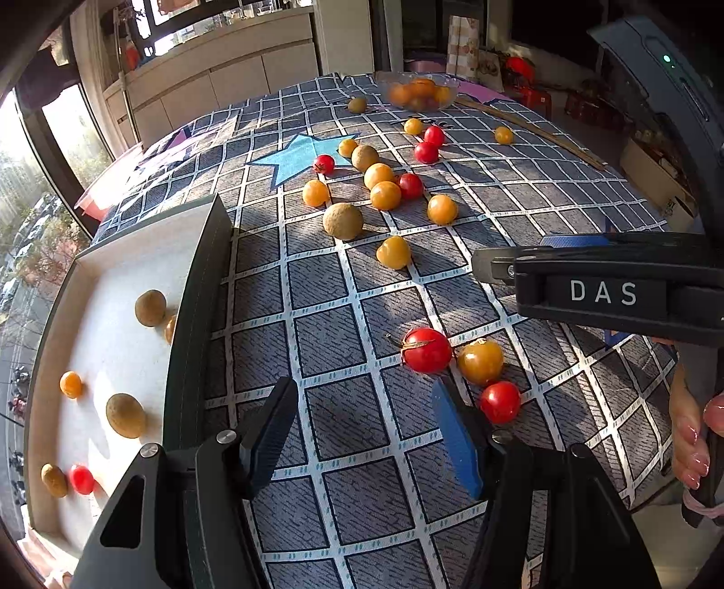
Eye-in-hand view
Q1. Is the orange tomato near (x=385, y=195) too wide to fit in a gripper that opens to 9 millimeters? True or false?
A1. true

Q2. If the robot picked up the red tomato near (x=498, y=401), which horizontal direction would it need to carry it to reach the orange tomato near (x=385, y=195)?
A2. left

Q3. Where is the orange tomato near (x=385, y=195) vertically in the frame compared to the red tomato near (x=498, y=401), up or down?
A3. up

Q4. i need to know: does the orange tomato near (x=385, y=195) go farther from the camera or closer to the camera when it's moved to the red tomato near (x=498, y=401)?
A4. closer

